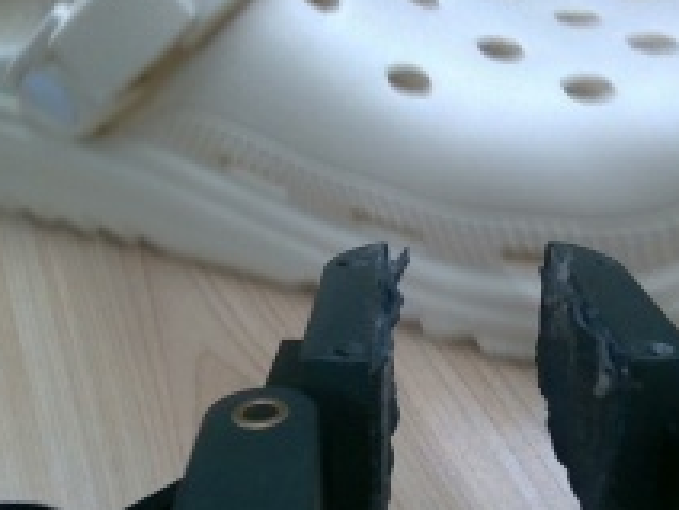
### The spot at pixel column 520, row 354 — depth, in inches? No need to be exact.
Around 7 inches

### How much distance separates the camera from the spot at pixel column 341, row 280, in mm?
Around 94 millimetres

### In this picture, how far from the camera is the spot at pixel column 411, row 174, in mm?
Around 159 millimetres

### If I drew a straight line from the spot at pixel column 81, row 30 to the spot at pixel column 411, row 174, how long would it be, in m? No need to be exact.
Around 0.09 metres

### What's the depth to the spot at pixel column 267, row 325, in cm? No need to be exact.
Around 20 centimetres

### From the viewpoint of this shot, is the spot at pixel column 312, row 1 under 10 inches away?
Yes

